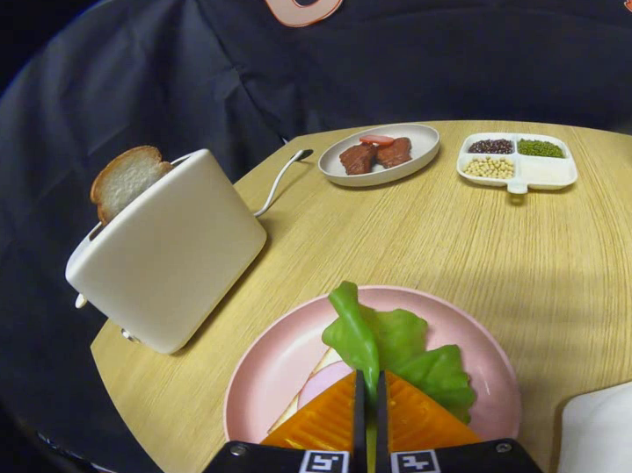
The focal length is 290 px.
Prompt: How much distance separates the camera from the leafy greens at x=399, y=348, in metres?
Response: 0.145

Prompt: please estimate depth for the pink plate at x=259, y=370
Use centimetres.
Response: 20.9

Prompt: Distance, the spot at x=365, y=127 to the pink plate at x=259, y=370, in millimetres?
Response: 631

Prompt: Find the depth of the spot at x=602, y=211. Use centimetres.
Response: 18.6

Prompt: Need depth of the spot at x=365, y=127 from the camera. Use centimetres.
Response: 64.6

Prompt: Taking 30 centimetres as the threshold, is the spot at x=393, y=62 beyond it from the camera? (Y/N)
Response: Y.

